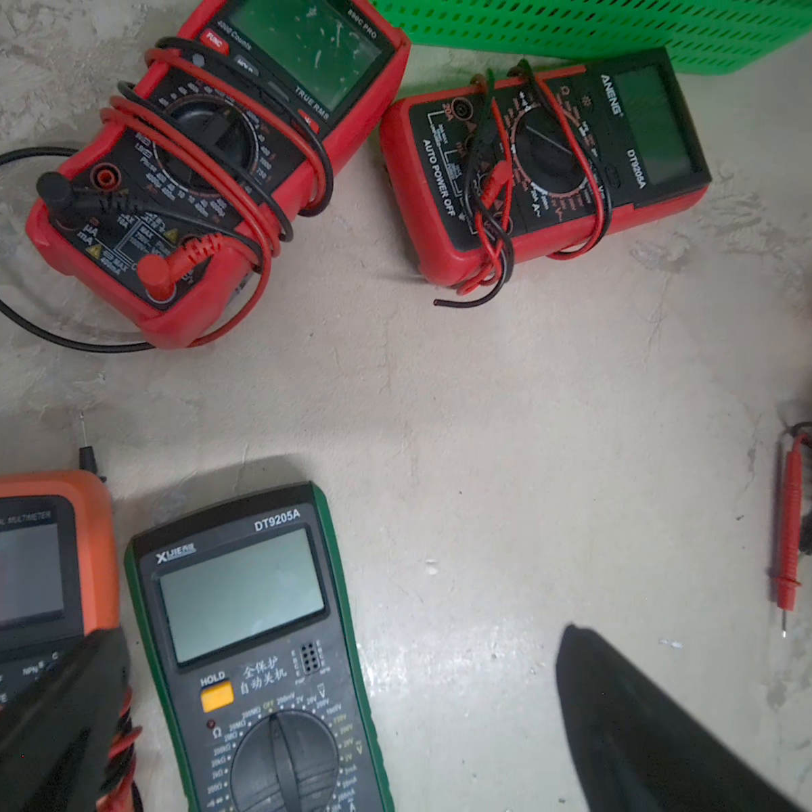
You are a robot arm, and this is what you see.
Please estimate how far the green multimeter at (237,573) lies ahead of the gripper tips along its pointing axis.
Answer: around 74 mm
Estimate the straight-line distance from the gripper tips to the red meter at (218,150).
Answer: around 159 mm
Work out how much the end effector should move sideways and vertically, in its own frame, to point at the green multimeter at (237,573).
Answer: left by 44 mm; down by 59 mm
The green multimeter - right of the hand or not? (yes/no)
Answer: no
